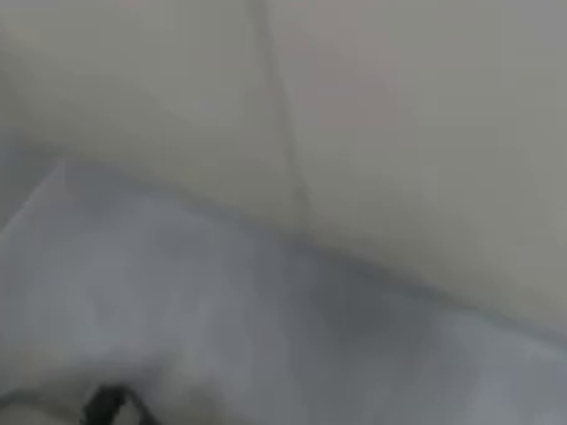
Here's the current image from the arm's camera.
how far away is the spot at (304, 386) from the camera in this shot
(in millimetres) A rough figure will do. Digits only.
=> 878
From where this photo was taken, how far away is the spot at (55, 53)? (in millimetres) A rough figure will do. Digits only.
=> 773
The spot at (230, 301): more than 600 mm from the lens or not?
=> Yes.
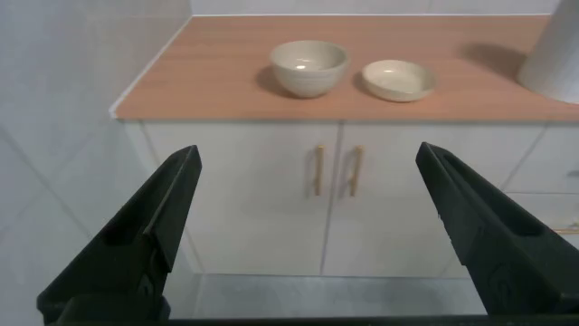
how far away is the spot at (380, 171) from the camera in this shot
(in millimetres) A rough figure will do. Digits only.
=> 642
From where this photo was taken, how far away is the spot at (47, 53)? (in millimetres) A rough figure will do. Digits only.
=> 393
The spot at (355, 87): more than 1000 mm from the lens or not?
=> No.
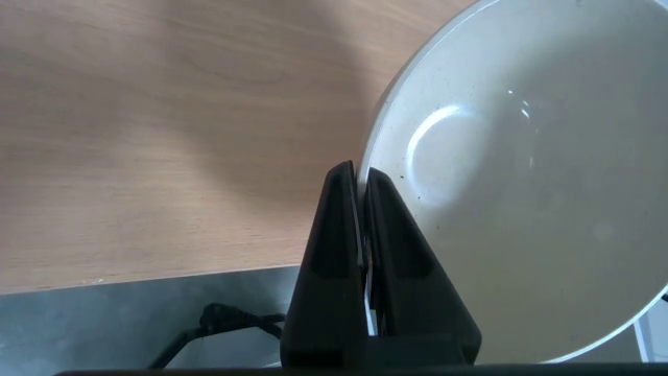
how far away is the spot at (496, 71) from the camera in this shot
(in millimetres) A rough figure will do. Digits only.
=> 152
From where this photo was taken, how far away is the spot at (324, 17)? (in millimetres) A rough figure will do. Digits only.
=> 228
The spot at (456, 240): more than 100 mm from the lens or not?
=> Yes.
